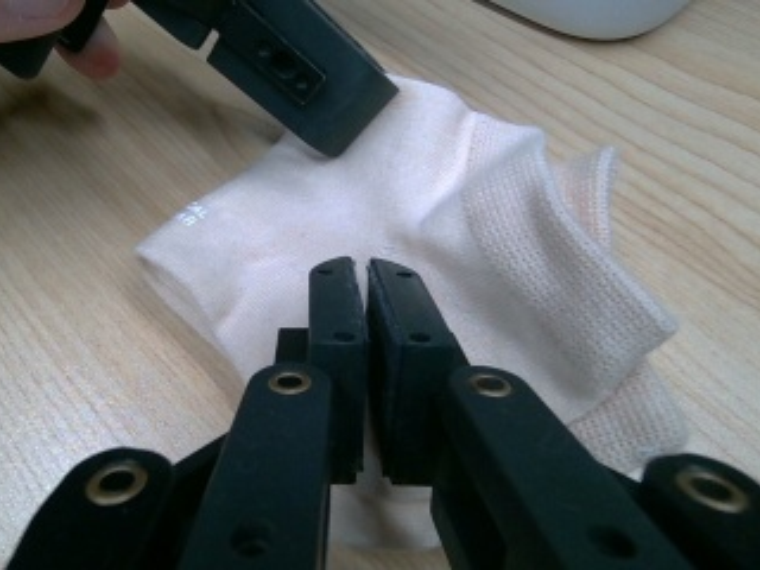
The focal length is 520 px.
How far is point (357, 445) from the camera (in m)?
0.074
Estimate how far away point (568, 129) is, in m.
0.147
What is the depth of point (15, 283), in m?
0.131
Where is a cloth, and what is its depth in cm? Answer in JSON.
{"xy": [445, 198], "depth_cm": 10.3}
